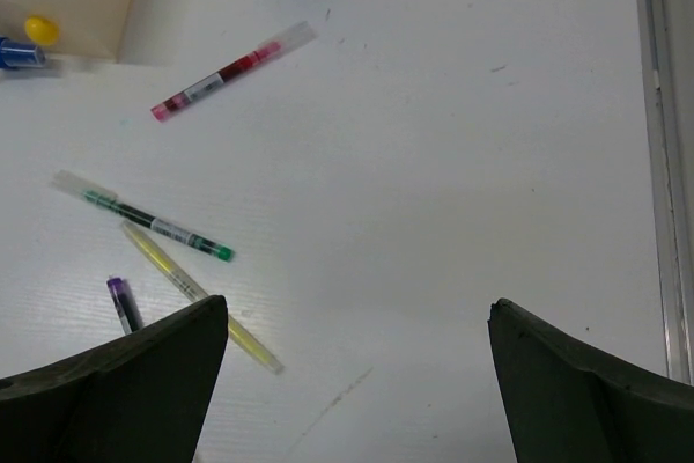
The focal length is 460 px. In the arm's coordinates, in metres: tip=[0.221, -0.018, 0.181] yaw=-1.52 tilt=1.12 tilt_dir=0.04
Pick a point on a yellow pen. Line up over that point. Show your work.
Yellow pen: at (145, 243)
Spot straight below the gripper: (359, 338)
Offset right in the image: about -0.154 m
Offset up in the image: about 0.065 m
Image right, in the arm's axes = (cos(yaw), sin(yaw)) = (cos(-1.52), sin(-1.52)) = (0.051, -0.999)
Image up, in the arm's axes = (-sin(yaw), cos(yaw)) = (0.999, 0.051)
Move = offset right * image right + offset up * image up = -0.154 * (0.051, -0.999) + 0.065 * (0.999, 0.051) = (0.057, 0.157) m
Goal = tip + move = (0.221, -0.018) + (0.057, 0.157) = (0.278, 0.139) m
Distance to move = sqrt(0.057^2 + 0.157^2) = 0.167 m
Lined up already (within 0.02 m)? 0.167 >= 0.02, so no
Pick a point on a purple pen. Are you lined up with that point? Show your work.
Purple pen: at (126, 310)
Spot straight below the gripper: (359, 338)
Offset right in the image: about -0.159 m
Offset up in the image: about 0.016 m
Image right, in the arm's axes = (cos(yaw), sin(yaw)) = (cos(-1.52), sin(-1.52)) = (0.051, -0.999)
Image up, in the arm's axes = (-sin(yaw), cos(yaw)) = (0.999, 0.051)
Move = offset right * image right + offset up * image up = -0.159 * (0.051, -0.999) + 0.016 * (0.999, 0.051) = (0.008, 0.160) m
Goal = tip + move = (0.221, -0.018) + (0.008, 0.160) = (0.229, 0.142) m
Distance to move = sqrt(0.008^2 + 0.160^2) = 0.160 m
Lined up (within 0.02 m)? 0.160 >= 0.02, so no
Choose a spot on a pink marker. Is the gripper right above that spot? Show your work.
Pink marker: at (298, 35)
Spot straight below the gripper: (359, 338)
Offset right in the image: about -0.053 m
Offset up in the image: about 0.243 m
Image right, in the arm's axes = (cos(yaw), sin(yaw)) = (cos(-1.52), sin(-1.52)) = (0.051, -0.999)
Image up, in the arm's axes = (-sin(yaw), cos(yaw)) = (0.999, 0.051)
Move = offset right * image right + offset up * image up = -0.053 * (0.051, -0.999) + 0.243 * (0.999, 0.051) = (0.240, 0.065) m
Goal = tip + move = (0.221, -0.018) + (0.240, 0.065) = (0.461, 0.047) m
Distance to move = sqrt(0.240^2 + 0.065^2) = 0.249 m
Lined up (within 0.02 m)? 0.249 >= 0.02, so no
